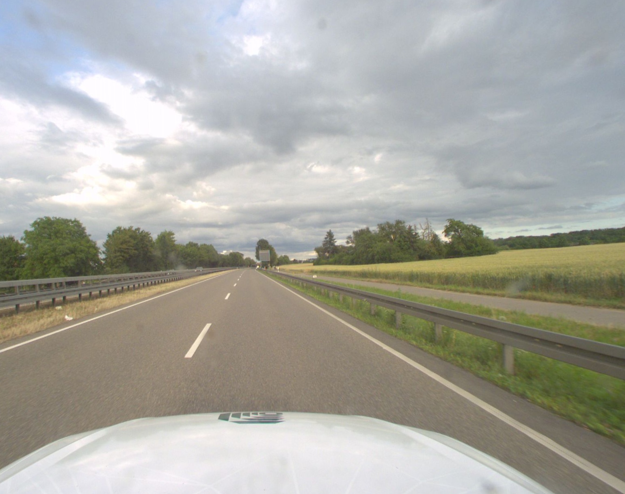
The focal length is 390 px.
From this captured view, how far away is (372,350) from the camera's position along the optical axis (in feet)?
23.2

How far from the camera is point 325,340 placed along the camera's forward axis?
316 inches

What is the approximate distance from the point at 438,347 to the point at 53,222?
62.7 m

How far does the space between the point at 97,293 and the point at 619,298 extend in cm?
2413

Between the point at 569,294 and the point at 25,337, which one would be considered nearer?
the point at 25,337

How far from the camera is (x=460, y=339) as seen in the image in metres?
8.55

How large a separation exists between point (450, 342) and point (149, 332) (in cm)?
640

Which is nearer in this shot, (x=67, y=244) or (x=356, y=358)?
(x=356, y=358)

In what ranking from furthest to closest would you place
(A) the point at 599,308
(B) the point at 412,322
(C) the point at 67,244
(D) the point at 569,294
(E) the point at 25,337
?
1. (C) the point at 67,244
2. (D) the point at 569,294
3. (A) the point at 599,308
4. (B) the point at 412,322
5. (E) the point at 25,337

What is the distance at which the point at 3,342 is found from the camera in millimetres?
7094

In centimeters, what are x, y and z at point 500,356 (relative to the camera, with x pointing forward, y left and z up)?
(622, -264, -157)

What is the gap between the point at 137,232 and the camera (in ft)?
220

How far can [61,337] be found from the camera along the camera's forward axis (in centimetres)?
780

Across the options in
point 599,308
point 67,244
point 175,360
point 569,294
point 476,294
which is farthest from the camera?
point 67,244

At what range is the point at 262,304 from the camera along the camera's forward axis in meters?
15.6

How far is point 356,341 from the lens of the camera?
7.94 meters

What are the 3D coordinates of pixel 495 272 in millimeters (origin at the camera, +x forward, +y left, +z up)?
(21597, -8822, -1319)

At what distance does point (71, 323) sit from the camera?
9.77 m

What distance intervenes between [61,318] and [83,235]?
2184 inches

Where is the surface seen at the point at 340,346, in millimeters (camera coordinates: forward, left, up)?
(7459, -451, -1835)

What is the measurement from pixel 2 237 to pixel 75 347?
61.7 metres

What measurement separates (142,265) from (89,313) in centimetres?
6507

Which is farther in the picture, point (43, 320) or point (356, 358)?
point (43, 320)
